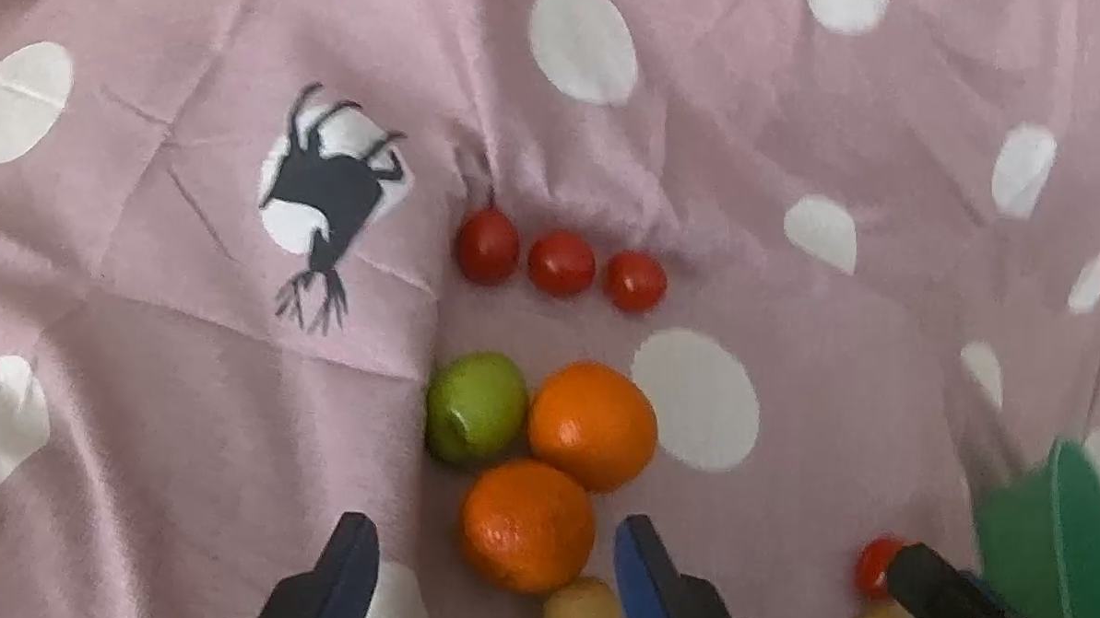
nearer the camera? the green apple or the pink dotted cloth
The green apple
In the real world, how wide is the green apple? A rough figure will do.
33 mm
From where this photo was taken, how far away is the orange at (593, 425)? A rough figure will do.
173 mm
